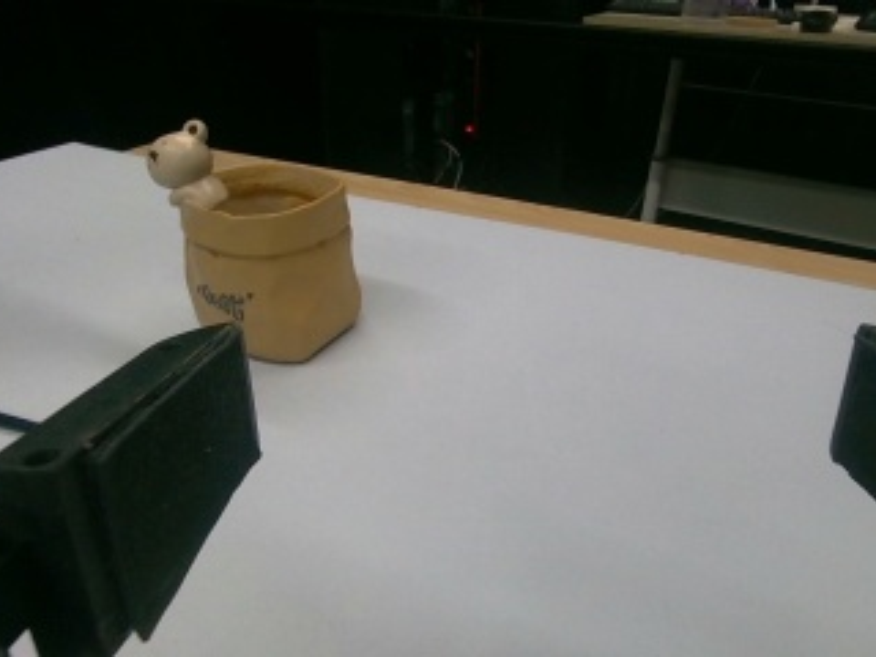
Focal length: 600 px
Prompt: Estimate the tan cup at (269, 258)'s real width, not how big it looks in the image. (in millimeters) Tell me briefly.
Response: About 75mm, judging by the image.

Prompt: How much distance separates the camera from the tan cup at (269, 258) in millimeters? Tell me briefly.
Response: Roughly 256mm from the viewpoint.

